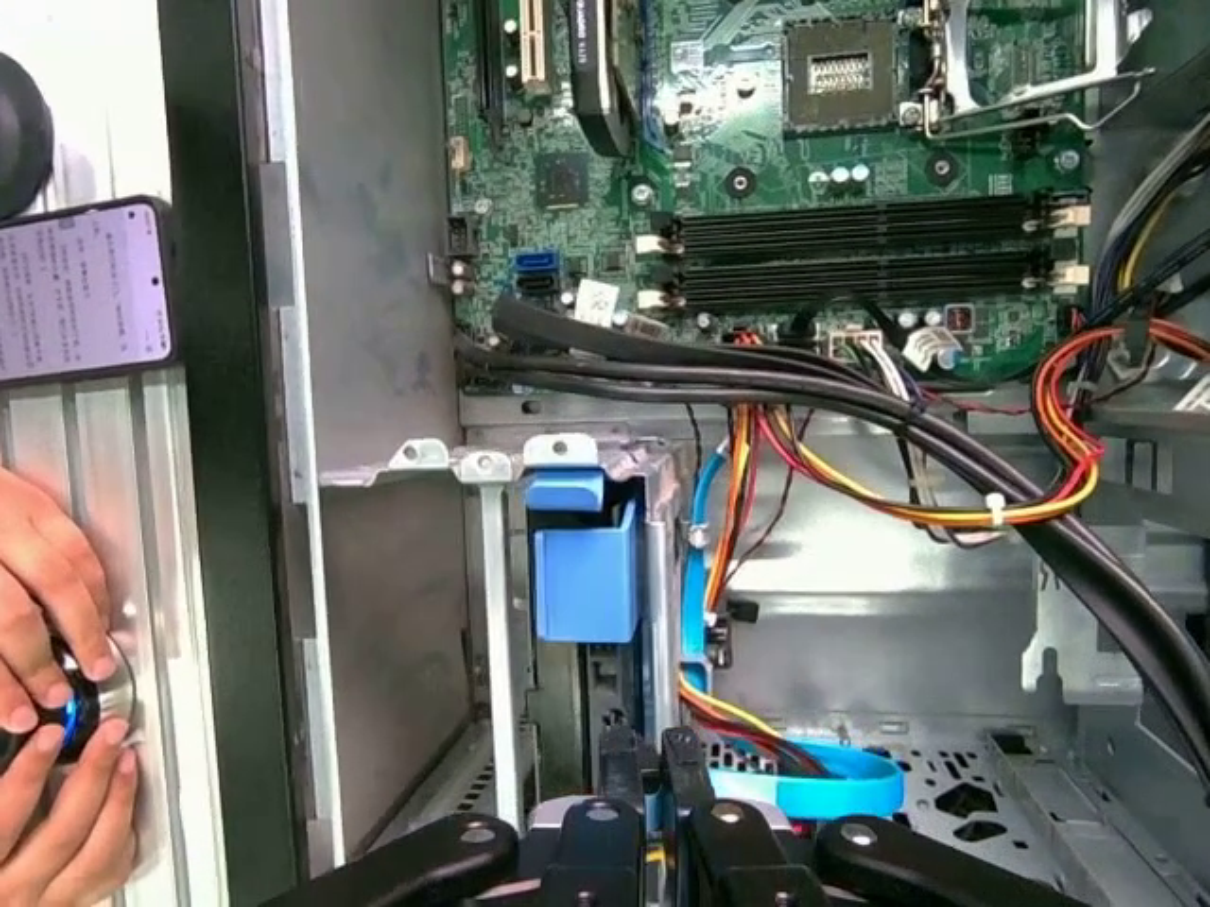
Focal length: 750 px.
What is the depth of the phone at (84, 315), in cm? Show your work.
Physical span ≈ 7.9 cm
Edge pixels: (78, 208), (88, 376)
Apparent span = √((88 − 78)² + (376 − 208)²) = 168 px
Depth = focal length × physical span ÷ apparent span = 750 × 7.9 ÷ 168 = 35.3 cm
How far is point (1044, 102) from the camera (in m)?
0.265
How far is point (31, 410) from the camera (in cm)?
37.6
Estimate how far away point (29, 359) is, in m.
0.361
